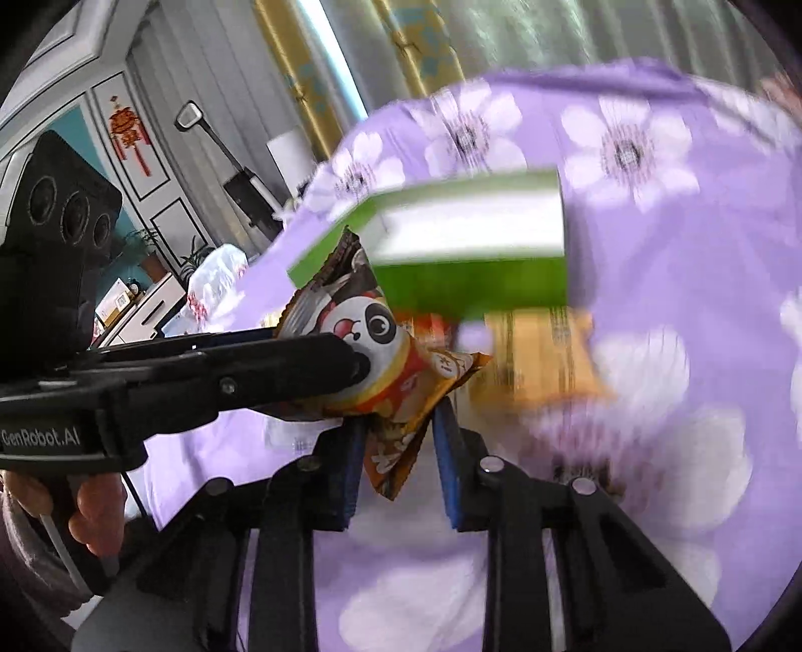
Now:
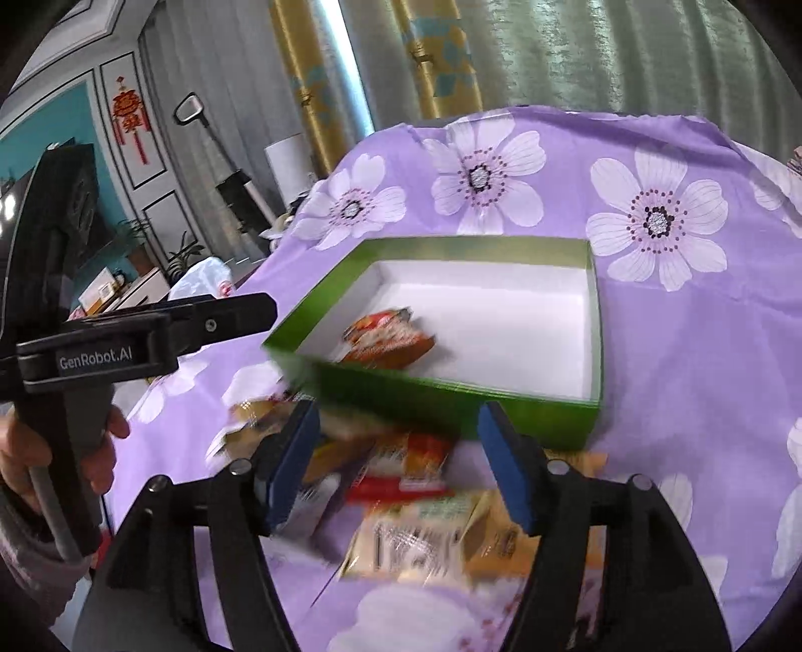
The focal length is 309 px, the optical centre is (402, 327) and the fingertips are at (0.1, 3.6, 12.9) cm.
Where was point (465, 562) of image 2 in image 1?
[473, 402]
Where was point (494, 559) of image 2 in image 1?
[499, 393]
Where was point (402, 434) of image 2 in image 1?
[410, 317]
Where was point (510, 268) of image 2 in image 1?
[492, 201]
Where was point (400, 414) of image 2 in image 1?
[408, 302]
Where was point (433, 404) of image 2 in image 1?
[435, 284]
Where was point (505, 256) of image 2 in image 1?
[488, 190]
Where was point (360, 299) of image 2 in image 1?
[368, 243]
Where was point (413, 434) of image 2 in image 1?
[417, 316]
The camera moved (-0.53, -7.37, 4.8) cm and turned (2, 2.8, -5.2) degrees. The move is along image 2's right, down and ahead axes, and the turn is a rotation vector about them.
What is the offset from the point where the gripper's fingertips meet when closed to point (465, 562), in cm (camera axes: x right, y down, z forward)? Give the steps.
Same point in image 1: (473, 402)
Lens distortion: too large to triangulate
Estimated depth ≈ 12.8 cm
Right of the camera ≈ 3.4 cm
Down from the camera ≈ 12.7 cm
Offset = (right, down, depth) - fingertips = (3.4, 12.7, 12.8) - (0.1, 3.6, 12.9) = (3.3, 9.1, -0.1) cm
Between the fingers? no
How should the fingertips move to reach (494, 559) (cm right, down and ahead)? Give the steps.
Same point in image 1: (499, 393)
Lens distortion: too large to triangulate
Estimated depth ≈ 12.1 cm
Right of the camera ≈ 4.8 cm
Down from the camera ≈ 12.1 cm
Offset = (right, down, depth) - fingertips = (4.8, 12.1, 12.1) - (0.1, 3.6, 12.9) = (4.7, 8.5, -0.8) cm
Between the fingers? no
